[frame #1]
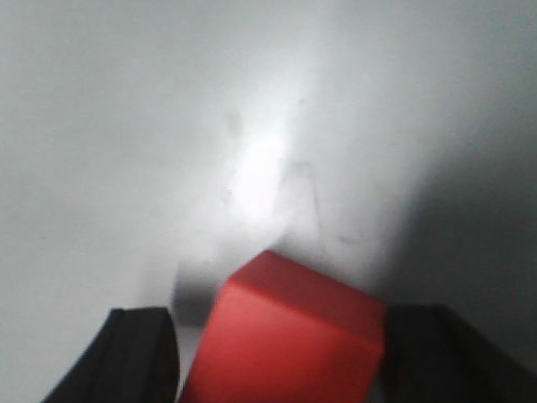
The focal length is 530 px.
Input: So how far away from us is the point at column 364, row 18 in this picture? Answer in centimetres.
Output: 14.1 cm
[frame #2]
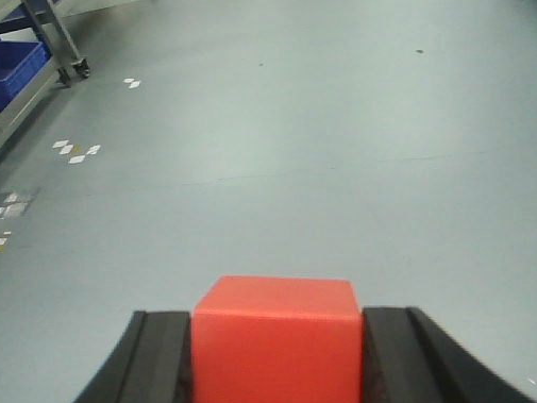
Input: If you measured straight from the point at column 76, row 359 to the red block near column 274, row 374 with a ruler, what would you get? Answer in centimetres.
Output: 120.7 cm
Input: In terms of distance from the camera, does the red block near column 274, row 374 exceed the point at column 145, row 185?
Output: no
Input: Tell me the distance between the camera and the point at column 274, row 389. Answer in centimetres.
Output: 11.1 cm
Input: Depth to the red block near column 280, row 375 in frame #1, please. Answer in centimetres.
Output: 10.9 cm
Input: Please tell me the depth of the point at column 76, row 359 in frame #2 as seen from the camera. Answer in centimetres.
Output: 119.3 cm
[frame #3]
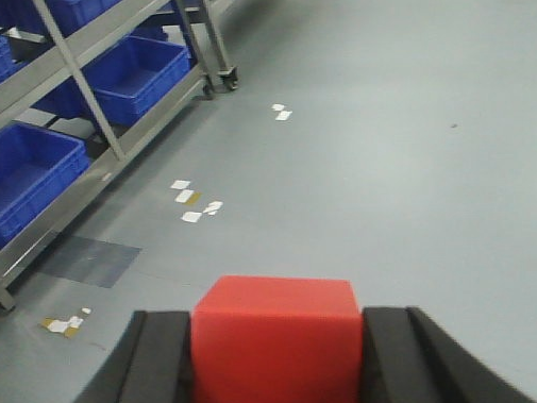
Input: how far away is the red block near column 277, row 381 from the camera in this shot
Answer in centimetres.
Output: 10.4 cm
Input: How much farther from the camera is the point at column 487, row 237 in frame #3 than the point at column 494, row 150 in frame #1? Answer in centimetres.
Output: 129.4 cm
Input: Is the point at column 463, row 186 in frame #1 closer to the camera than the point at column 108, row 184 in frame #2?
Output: yes
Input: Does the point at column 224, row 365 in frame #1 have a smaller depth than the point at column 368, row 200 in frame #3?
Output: yes
